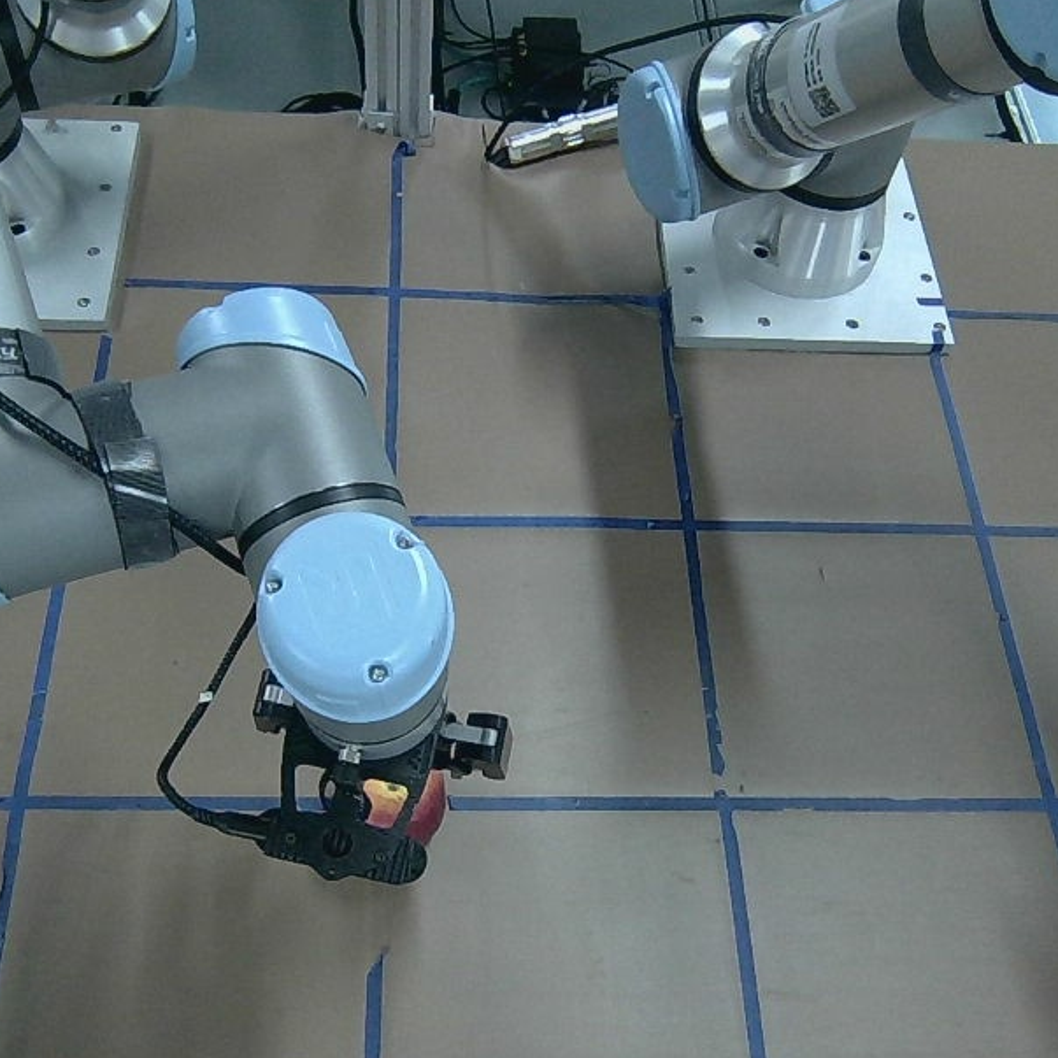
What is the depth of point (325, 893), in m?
0.822
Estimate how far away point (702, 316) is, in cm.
108.3
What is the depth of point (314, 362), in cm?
53.3
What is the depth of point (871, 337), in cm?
108.0
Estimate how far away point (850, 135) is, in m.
0.794
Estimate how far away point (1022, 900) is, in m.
0.838
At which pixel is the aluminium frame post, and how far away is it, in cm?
(397, 20), 109.2 cm
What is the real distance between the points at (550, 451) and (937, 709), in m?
0.364
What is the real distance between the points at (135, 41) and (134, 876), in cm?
61.8
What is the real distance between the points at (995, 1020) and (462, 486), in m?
0.544
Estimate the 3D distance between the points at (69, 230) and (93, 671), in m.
0.440
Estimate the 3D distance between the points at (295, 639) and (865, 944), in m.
0.525
